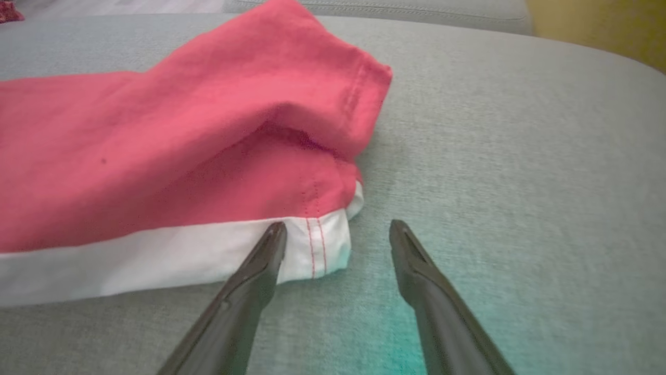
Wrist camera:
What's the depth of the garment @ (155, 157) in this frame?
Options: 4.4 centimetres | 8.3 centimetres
8.3 centimetres
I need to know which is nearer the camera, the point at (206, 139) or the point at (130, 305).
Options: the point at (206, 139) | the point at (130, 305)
the point at (206, 139)
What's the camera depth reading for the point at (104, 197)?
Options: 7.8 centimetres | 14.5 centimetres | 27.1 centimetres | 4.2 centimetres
7.8 centimetres
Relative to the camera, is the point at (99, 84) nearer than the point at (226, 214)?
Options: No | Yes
No
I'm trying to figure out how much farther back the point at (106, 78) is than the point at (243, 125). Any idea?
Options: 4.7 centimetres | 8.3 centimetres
4.7 centimetres
